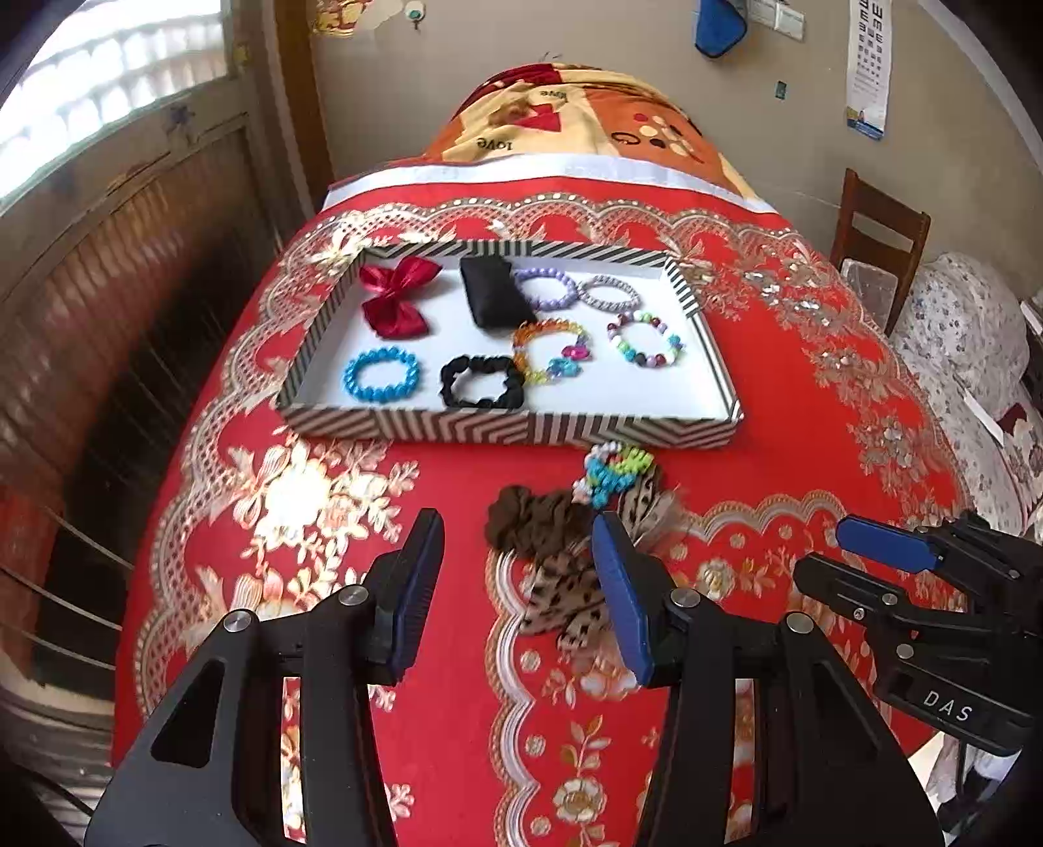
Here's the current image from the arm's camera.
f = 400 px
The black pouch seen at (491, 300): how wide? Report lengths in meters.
roughly 0.046 meters

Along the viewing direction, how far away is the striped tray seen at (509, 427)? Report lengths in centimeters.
25.8 centimeters, roughly.

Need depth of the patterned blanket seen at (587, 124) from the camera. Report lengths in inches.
Approximately 20.0 inches.

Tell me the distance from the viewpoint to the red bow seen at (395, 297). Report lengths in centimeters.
Estimated at 35.0 centimeters.

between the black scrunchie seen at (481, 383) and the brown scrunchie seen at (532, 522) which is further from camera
The black scrunchie is more distant.

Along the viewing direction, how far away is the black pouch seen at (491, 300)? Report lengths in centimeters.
32.7 centimeters.

